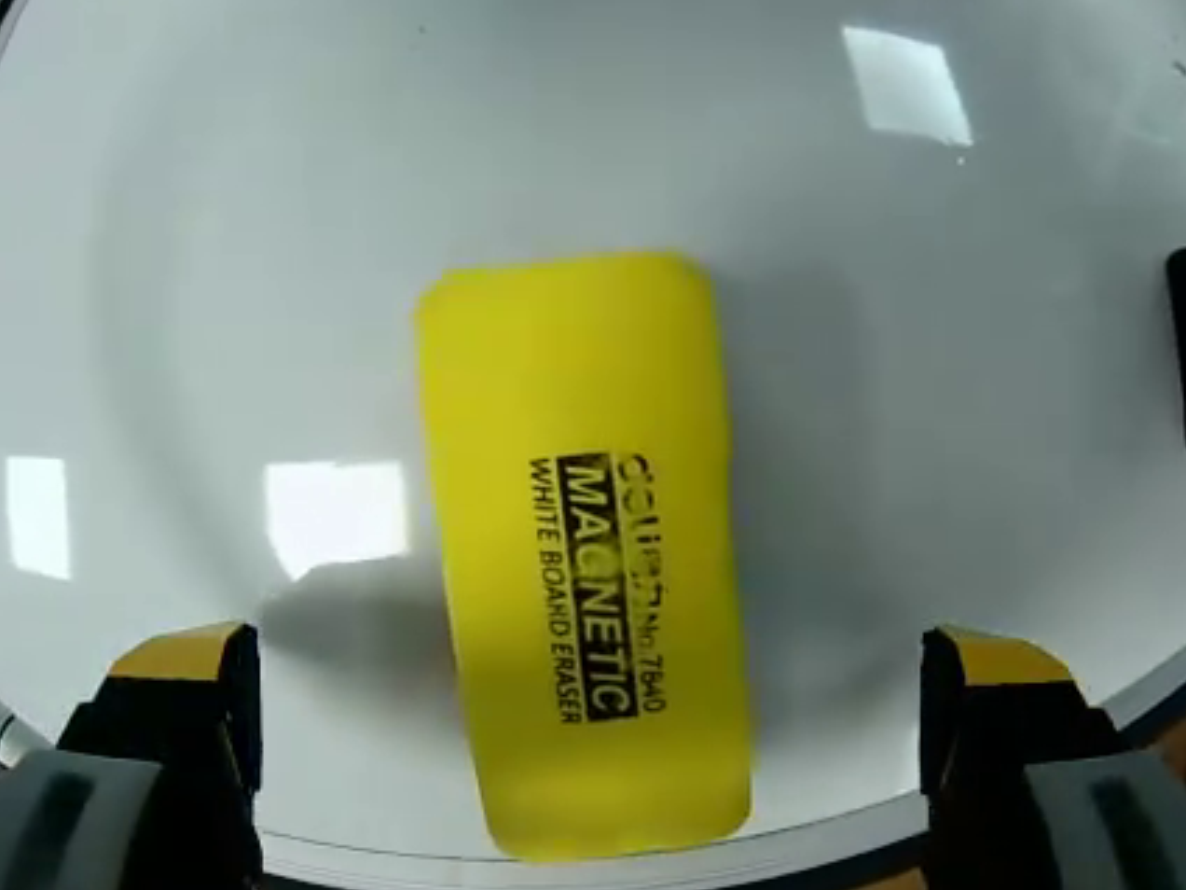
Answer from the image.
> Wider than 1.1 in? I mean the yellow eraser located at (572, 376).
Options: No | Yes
Yes
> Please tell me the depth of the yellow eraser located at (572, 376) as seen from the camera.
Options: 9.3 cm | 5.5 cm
9.3 cm
